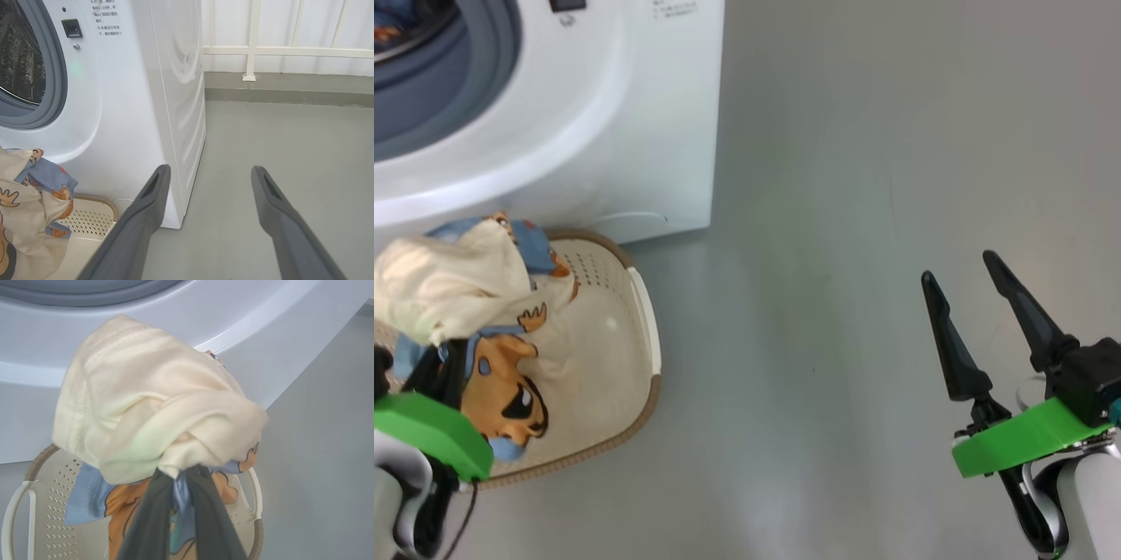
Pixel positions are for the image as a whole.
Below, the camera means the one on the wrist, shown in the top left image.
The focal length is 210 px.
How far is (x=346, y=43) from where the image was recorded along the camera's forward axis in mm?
820

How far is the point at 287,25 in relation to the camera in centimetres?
83.0

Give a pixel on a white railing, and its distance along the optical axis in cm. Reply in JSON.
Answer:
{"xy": [313, 50], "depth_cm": 83.0}

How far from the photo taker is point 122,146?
0.337 meters

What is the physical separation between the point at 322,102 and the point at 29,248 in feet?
3.394

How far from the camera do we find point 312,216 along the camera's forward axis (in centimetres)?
46.4

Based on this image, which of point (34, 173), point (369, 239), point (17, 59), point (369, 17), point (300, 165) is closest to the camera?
point (34, 173)

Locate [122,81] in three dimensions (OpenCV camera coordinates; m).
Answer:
(-0.081, -0.074, 0.264)

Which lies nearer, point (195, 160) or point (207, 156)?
point (195, 160)

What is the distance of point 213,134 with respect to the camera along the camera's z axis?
765mm

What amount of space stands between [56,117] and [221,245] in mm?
411

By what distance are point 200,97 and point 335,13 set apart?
28.60 inches

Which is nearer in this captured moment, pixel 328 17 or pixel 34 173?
pixel 34 173

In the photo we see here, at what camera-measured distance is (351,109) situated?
79.4 cm

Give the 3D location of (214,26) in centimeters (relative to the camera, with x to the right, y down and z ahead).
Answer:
(12.3, -50.0, 87.9)

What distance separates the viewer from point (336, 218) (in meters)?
0.452

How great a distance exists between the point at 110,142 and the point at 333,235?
1.649 ft

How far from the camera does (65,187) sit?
0.342m
